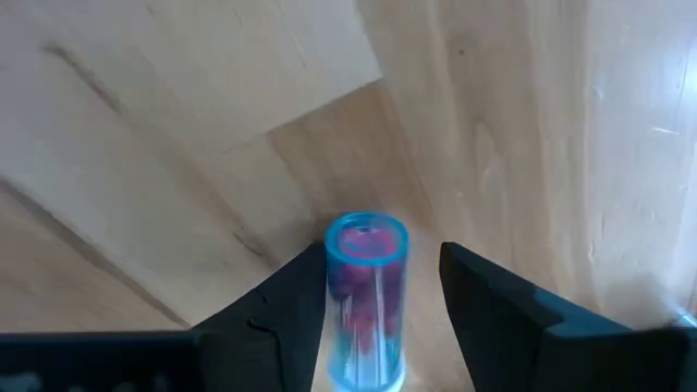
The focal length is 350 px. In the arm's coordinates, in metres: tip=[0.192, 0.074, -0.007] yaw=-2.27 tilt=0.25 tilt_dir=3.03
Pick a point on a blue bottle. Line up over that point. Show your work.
Blue bottle: pixel (365, 294)
Spot straight below the gripper: (390, 255)
Offset right in the image ≈ -0.010 m
Offset up in the image ≈ -0.004 m
Image right, in the arm's axes = (cos(yaw), sin(yaw)) = (cos(-2.27), sin(-2.27)) = (-0.644, -0.765)
Image up, in the arm's axes = (-sin(yaw), cos(yaw)) = (0.765, -0.644)
Move = offset right × image right + offset up × image up = -0.010 × (-0.644, -0.765) + (-0.004) × (0.765, -0.644) = (0.003, 0.010) m
Target = tip + move = (0.192, 0.074) + (0.003, 0.010) = (0.195, 0.084) m
Distance to move = √(0.003² + 0.010²) = 0.010 m
Lined up before the move (within 0.02 m)? 0.010 < 0.02, so yes
